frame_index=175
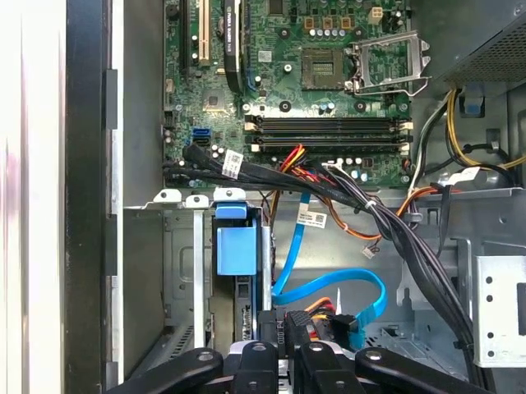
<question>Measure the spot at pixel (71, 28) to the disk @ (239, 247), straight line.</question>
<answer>Close to 14.3 cm.</answer>
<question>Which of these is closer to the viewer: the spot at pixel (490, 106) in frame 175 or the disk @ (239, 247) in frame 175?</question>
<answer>The disk @ (239, 247) in frame 175 is closer.</answer>
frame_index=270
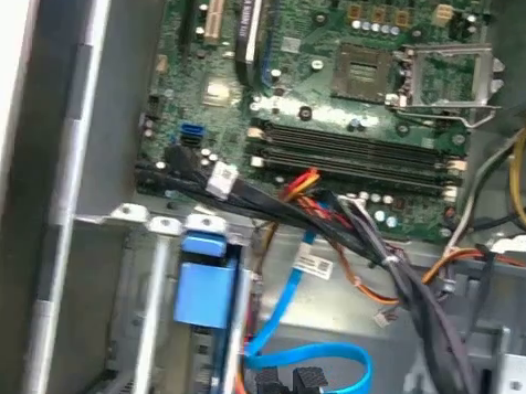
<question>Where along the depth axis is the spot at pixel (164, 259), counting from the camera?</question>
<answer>The camera is 19.3 cm from the spot at pixel (164, 259).</answer>
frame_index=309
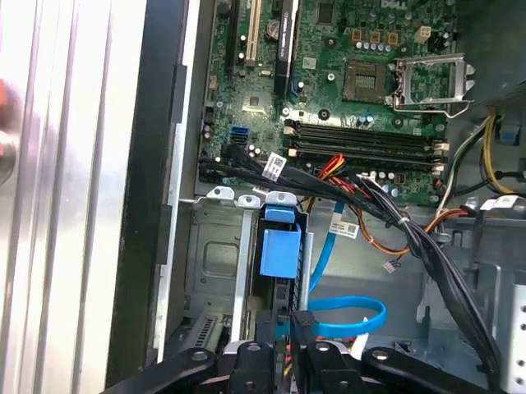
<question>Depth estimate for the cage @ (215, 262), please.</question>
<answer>About 33.7 cm.</answer>
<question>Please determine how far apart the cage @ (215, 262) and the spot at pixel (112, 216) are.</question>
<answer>They're about 12.1 cm apart.</answer>
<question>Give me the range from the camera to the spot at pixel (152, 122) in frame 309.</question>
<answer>It's about 16.9 cm away.</answer>
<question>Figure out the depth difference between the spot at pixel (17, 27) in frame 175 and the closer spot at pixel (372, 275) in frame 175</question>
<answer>14.4 cm more distance.</answer>
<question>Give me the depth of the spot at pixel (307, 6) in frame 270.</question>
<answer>That's 34.6 cm.</answer>
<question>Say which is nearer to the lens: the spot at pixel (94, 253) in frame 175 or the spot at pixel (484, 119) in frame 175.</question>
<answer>The spot at pixel (94, 253) in frame 175, it seems.</answer>
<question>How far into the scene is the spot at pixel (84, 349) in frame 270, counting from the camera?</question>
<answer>Roughly 27.5 cm.</answer>
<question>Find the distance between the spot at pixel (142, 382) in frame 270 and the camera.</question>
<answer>About 18.9 cm from the camera.</answer>
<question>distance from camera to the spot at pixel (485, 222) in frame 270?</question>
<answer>34.0 cm from the camera.</answer>
